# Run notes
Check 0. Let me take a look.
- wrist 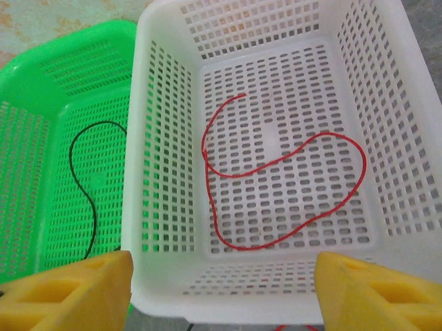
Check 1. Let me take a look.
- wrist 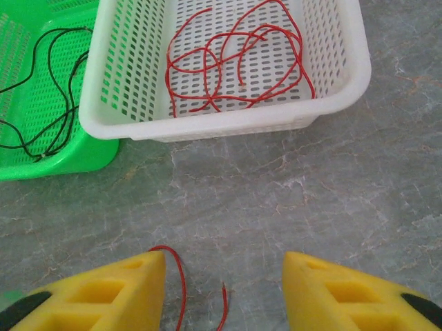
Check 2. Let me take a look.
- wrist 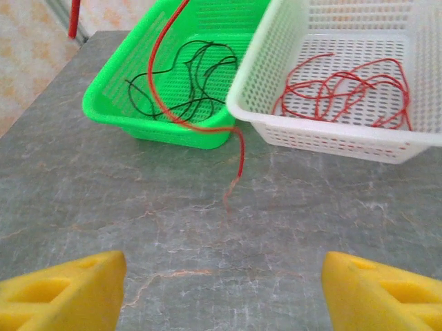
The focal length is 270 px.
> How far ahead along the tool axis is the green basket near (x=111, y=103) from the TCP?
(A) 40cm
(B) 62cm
(A) 40cm
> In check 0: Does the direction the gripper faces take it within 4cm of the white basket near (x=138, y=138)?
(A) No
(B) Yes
(A) No
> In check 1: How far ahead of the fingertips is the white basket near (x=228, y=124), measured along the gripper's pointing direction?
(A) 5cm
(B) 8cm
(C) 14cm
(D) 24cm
(C) 14cm
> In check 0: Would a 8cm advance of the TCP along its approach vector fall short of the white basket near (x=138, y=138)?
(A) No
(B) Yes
(B) Yes
